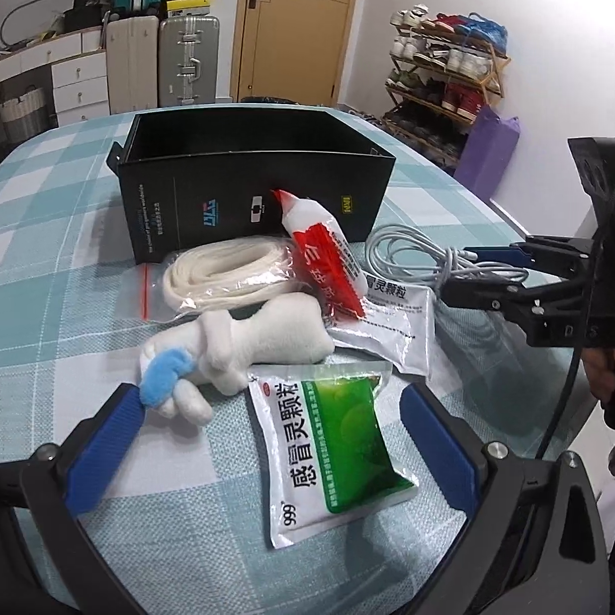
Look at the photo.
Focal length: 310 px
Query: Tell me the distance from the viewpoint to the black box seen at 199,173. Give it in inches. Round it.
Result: Approximately 6 inches.
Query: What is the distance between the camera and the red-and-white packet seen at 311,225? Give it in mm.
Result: Estimated at 144 millimeters.
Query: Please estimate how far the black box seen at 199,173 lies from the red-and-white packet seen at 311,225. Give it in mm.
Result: 68 millimeters
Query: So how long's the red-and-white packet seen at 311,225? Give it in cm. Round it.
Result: Approximately 8 centimeters.
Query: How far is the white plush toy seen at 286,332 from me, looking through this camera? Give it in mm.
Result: Its depth is about 139 millimeters.
